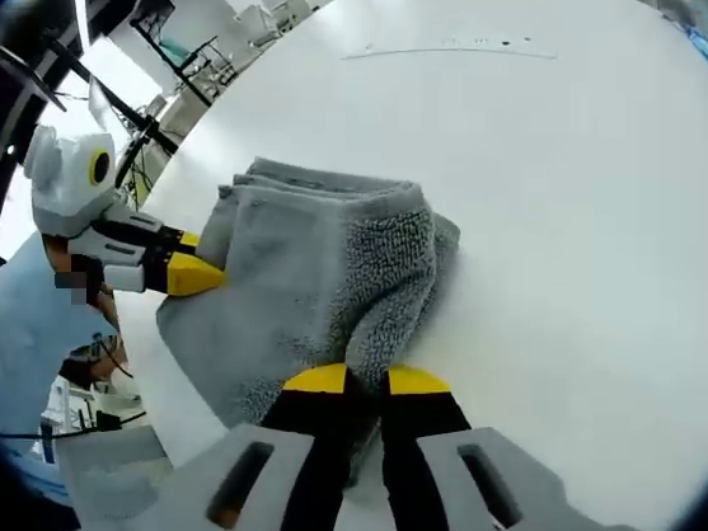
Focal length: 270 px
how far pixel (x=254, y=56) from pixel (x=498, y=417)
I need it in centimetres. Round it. 319cm
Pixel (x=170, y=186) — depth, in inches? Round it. 17in
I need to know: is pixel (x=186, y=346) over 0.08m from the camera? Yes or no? yes
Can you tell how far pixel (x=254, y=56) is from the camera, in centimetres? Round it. 205cm
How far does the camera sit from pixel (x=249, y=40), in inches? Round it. 85in
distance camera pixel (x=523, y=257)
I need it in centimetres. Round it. 13cm
